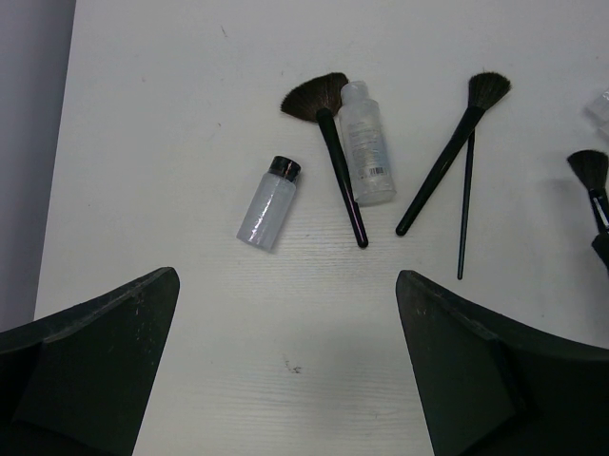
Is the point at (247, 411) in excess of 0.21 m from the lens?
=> Yes.
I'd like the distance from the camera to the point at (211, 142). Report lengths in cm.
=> 40.1 cm.
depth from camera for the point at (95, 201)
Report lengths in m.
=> 0.404 m.
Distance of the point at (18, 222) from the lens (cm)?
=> 40.7 cm.
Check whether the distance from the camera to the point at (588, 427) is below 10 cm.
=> Yes.
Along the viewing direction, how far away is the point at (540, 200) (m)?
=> 0.352 m.
